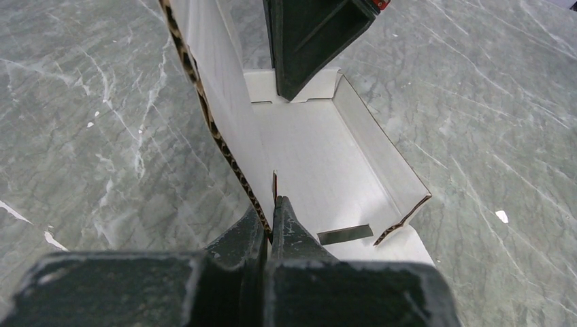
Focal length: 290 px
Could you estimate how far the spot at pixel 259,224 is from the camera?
Roughly 10 cm.

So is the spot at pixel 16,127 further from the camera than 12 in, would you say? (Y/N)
N.

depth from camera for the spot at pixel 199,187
Roughly 19 cm.

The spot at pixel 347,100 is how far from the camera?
Roughly 23 cm.

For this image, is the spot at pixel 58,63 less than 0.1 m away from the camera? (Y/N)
N.

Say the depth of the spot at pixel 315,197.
Roughly 20 cm.

